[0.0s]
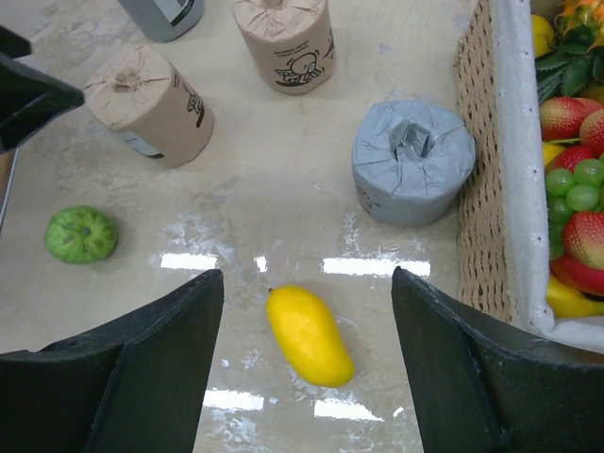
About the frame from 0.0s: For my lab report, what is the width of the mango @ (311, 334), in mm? 63
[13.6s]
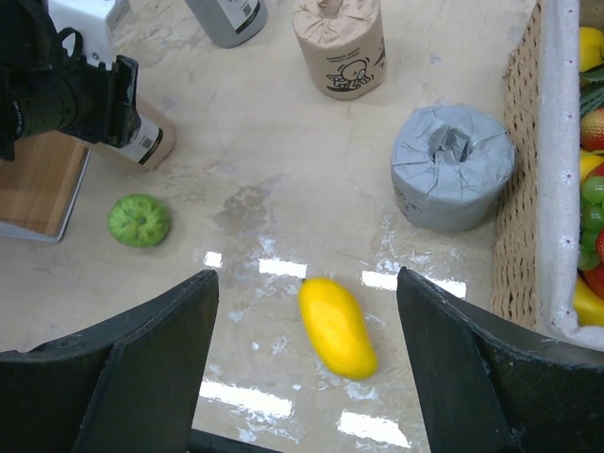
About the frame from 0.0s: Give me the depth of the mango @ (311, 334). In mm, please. 371
